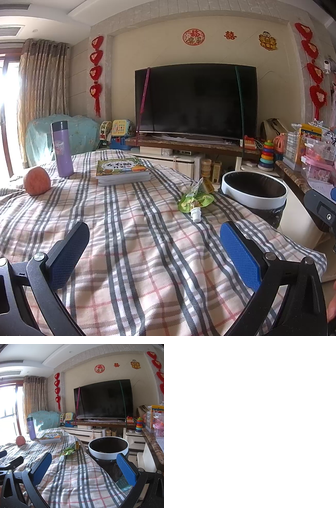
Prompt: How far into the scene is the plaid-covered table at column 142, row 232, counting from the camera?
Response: 9.7 in.

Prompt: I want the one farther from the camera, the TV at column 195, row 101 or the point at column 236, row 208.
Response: The TV at column 195, row 101.

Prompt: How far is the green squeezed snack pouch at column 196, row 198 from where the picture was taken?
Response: 12.7 in.

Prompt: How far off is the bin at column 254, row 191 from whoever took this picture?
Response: 19.1 in.

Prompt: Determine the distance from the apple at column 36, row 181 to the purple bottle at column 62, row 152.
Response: 5.8 in.

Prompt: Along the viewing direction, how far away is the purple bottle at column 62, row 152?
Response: 17.9 in.

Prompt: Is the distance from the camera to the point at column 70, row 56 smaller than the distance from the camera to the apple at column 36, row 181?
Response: No.

